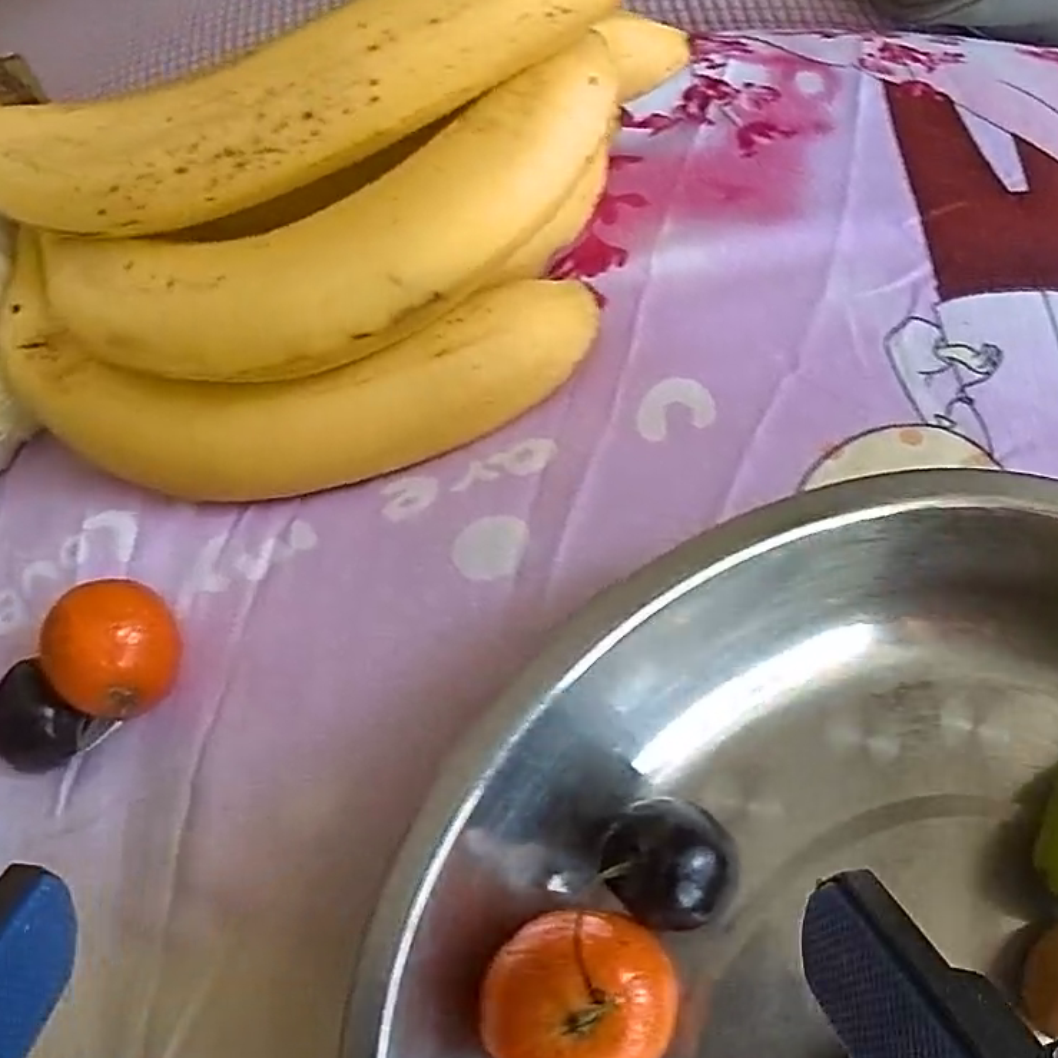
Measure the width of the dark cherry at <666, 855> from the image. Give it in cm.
2.4
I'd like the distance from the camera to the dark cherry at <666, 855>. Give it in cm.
15.5
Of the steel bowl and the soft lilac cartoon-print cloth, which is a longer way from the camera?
soft lilac cartoon-print cloth
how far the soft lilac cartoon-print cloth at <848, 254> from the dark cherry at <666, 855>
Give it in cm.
18.3
